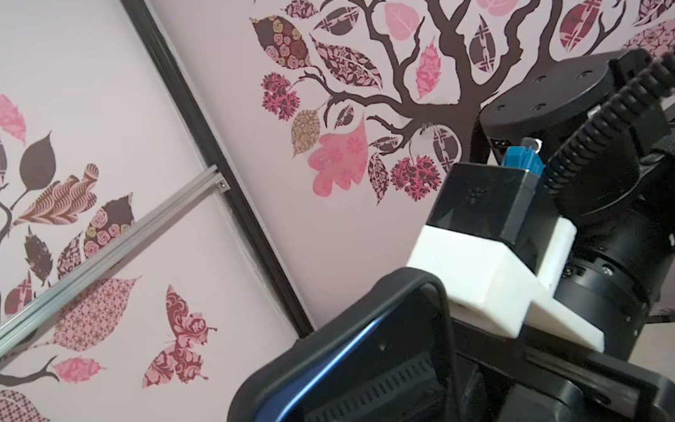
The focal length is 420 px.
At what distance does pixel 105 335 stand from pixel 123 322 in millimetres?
37

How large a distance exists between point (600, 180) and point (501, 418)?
10.9cm

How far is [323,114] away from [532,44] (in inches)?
13.36

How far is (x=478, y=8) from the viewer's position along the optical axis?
619mm

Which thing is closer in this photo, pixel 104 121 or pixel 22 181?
pixel 22 181

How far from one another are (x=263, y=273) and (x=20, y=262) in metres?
0.526

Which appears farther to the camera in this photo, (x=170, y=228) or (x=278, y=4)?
(x=170, y=228)

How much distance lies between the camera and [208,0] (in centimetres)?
76.3

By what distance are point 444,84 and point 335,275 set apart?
0.450 m

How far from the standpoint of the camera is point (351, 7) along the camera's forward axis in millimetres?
677

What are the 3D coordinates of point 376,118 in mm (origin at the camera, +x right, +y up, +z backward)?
(62, 150, -745)

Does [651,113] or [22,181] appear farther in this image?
[22,181]

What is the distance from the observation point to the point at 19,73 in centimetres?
60.5

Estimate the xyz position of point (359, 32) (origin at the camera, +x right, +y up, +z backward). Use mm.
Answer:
(30, 269, -691)

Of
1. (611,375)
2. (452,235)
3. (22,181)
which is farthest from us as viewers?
(22,181)

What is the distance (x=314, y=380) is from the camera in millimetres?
101

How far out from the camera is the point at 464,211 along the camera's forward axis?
0.474 ft

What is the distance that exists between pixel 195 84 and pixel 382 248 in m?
0.504

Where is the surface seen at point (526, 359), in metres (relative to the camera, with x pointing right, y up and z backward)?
(0.077, -0.058, -0.186)

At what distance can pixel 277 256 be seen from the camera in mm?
991

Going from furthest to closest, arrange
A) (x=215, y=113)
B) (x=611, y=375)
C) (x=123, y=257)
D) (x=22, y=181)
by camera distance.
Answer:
(x=215, y=113)
(x=123, y=257)
(x=22, y=181)
(x=611, y=375)

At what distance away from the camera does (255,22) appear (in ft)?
2.458

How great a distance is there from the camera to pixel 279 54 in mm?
757
